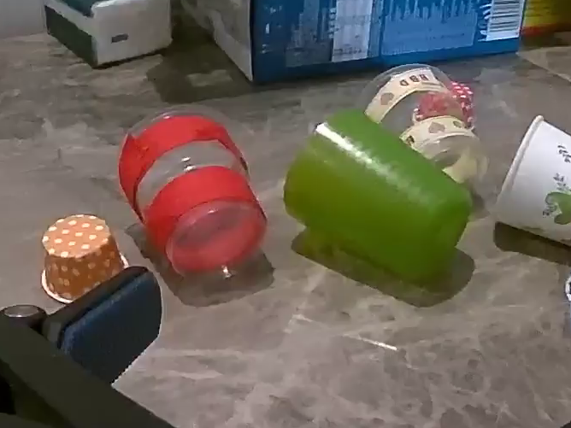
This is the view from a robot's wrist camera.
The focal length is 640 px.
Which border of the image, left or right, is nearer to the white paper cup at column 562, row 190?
right

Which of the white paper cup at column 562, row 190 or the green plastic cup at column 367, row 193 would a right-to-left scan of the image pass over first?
the white paper cup

